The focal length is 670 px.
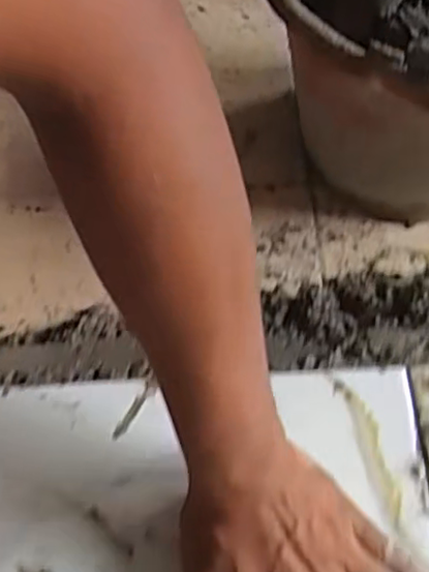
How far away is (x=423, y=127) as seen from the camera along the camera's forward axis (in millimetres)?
460

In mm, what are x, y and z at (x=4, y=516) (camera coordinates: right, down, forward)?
(-125, 136, 421)

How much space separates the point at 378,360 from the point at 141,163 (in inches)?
11.36

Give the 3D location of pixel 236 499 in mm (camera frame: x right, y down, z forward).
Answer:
(12, 109, 357)

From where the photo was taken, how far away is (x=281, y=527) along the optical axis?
365mm

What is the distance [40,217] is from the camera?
1.963ft

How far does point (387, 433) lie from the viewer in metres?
0.44

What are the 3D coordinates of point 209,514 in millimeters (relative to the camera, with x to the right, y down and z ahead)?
(-2, 118, 362)

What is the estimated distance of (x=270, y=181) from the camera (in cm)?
61.4

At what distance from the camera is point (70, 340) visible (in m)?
0.53

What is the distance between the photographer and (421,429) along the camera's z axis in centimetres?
43.6

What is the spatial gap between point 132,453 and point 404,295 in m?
0.24

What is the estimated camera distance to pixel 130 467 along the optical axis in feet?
1.40

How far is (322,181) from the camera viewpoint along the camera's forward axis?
599 millimetres
